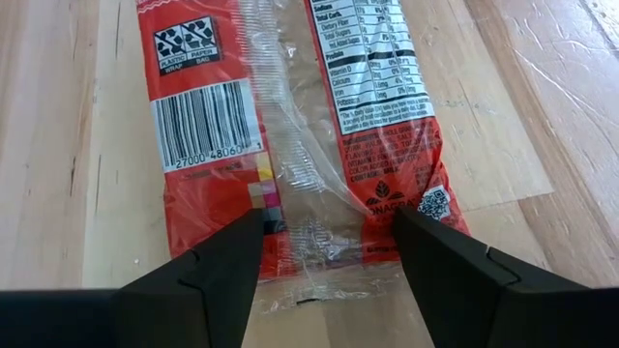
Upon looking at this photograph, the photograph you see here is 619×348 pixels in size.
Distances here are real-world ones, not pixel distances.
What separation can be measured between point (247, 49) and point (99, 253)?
8.1 cm

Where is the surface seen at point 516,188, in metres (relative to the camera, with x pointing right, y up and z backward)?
(0.062, -0.005, -0.093)

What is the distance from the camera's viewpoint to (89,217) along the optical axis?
10.4cm

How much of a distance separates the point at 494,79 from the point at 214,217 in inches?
3.92

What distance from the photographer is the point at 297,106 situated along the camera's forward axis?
9.4 centimetres

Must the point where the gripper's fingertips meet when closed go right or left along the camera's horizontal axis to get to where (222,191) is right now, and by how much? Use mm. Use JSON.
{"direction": "left", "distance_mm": 35}

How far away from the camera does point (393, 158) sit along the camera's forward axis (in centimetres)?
8.9

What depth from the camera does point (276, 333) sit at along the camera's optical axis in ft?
0.29

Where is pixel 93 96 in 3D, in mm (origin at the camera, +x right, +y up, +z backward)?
(-81, 29, -117)

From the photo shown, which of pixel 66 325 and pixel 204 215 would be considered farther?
pixel 204 215

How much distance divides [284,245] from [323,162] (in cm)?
2.6

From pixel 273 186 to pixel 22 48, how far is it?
125 mm

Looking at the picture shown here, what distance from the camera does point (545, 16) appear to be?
10.8cm

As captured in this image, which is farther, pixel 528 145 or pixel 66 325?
pixel 528 145

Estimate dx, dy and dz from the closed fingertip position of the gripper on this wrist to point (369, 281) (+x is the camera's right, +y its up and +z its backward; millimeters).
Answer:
(7, -13, 18)

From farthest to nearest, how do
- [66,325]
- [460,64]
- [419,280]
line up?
[460,64] → [419,280] → [66,325]

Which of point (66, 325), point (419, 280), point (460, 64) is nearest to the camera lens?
point (66, 325)

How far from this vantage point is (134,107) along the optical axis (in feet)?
0.37

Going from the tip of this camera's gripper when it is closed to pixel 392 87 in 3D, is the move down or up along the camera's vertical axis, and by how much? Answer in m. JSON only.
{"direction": "up", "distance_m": 0.044}

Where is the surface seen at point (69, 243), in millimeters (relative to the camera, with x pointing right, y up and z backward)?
(-79, -24, -103)

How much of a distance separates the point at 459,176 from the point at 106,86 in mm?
129

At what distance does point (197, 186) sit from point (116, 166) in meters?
0.04

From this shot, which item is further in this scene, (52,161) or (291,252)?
(52,161)

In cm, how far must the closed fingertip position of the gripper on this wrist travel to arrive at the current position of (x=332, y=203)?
2.2

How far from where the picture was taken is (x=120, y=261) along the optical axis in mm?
99

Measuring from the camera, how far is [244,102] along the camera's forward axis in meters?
0.09

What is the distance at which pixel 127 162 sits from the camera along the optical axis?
4.26 inches
